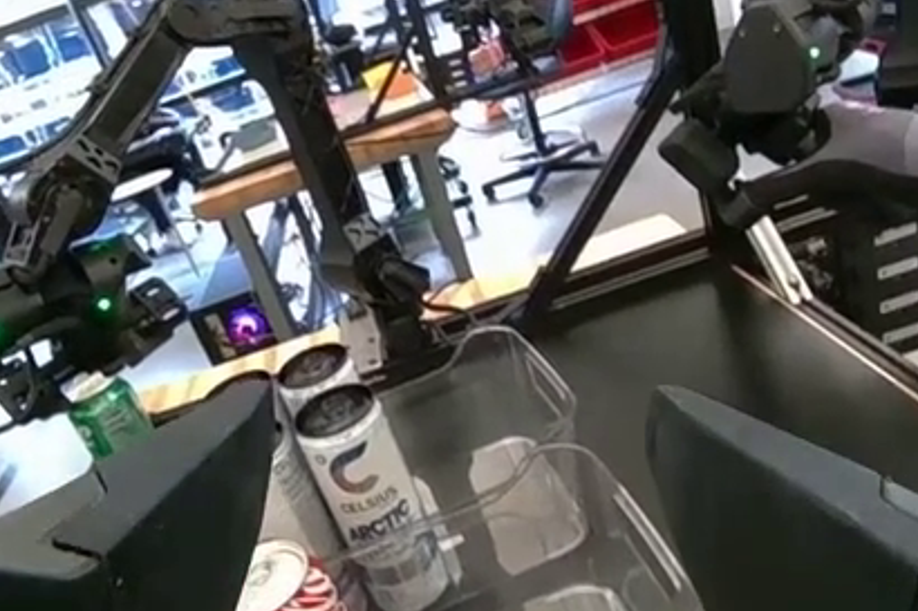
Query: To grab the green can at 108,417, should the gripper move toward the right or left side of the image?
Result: Left.
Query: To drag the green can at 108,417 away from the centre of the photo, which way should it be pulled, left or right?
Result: Left.
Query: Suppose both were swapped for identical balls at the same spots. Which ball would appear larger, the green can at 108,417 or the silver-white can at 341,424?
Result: The silver-white can.
